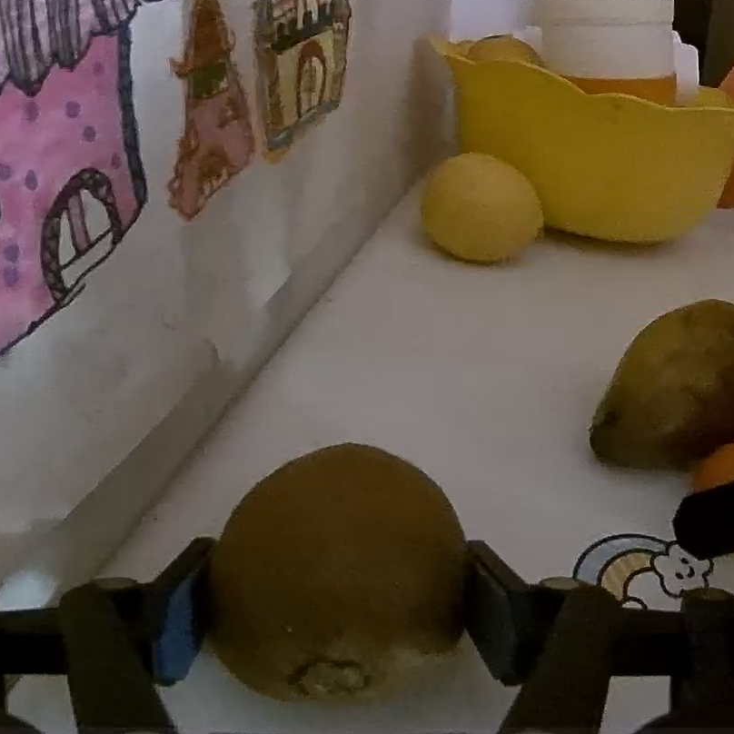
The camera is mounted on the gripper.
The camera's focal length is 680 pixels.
[request] Could you tell me whether the brown oval fruit @ x=339, y=566 would fit into a gap 0.02 meters wide?
[reply] nope
[request] Quick one: depth of the yellow bowl?
[reply] 0.320 meters
